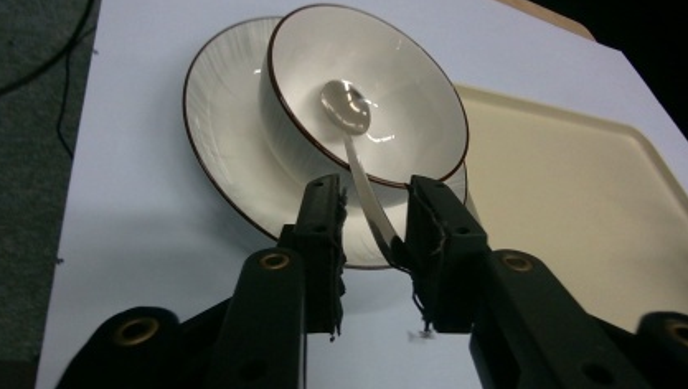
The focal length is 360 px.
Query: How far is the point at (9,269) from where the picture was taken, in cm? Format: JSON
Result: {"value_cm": 68.7}
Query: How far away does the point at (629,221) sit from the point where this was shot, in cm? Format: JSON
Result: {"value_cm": 37.7}
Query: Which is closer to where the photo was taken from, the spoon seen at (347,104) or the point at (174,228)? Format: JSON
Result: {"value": "point at (174,228)"}
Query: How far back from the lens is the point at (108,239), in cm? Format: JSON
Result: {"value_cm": 16.1}
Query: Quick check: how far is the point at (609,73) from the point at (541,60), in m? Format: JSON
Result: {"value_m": 0.198}
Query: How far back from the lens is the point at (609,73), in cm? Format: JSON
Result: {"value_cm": 59.3}
